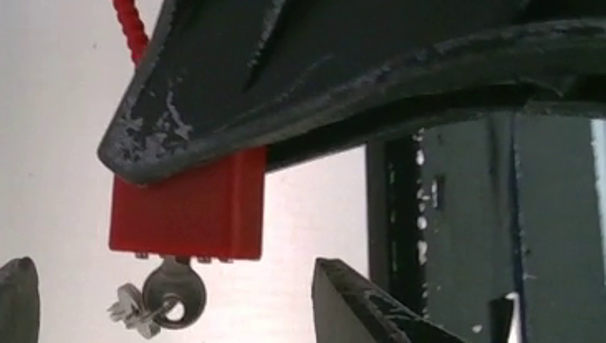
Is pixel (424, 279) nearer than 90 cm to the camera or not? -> Yes.
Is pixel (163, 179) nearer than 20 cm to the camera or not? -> Yes.
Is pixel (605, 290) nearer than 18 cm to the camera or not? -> No.
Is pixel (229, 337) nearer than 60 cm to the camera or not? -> Yes.
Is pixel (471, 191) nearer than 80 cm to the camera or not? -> Yes.
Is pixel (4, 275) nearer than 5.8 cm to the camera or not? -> No.
